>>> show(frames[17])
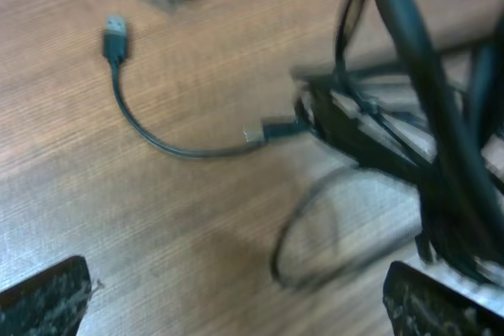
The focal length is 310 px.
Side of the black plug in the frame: left.
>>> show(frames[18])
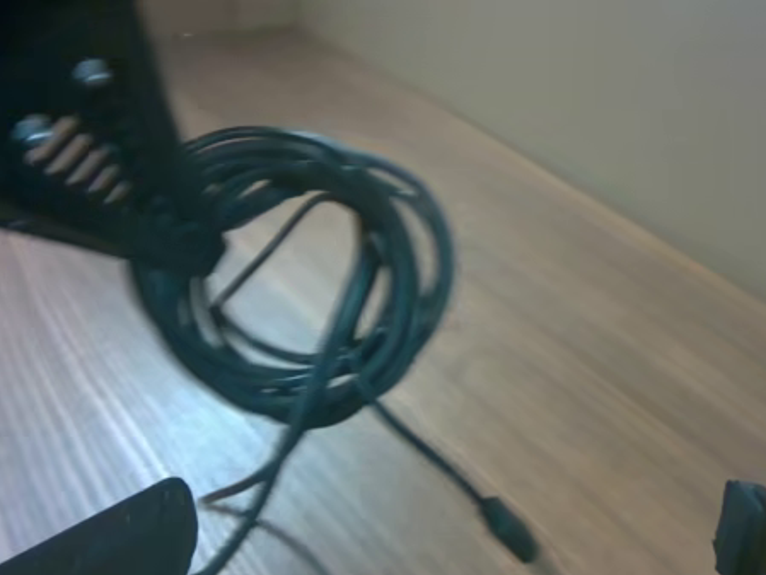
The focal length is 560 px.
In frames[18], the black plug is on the right.
